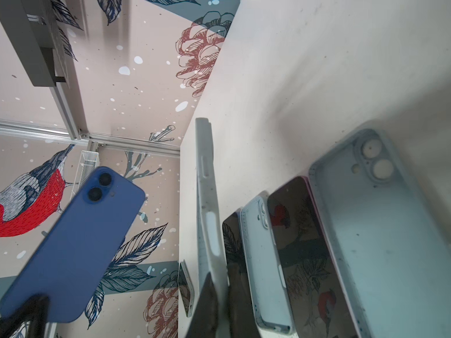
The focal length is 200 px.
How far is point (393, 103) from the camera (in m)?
0.15
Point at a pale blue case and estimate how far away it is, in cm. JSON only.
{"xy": [415, 304], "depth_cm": 12.3}
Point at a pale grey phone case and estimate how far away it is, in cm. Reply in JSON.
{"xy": [267, 282], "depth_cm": 25.3}
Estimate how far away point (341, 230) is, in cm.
17.1
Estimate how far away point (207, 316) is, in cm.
6.7
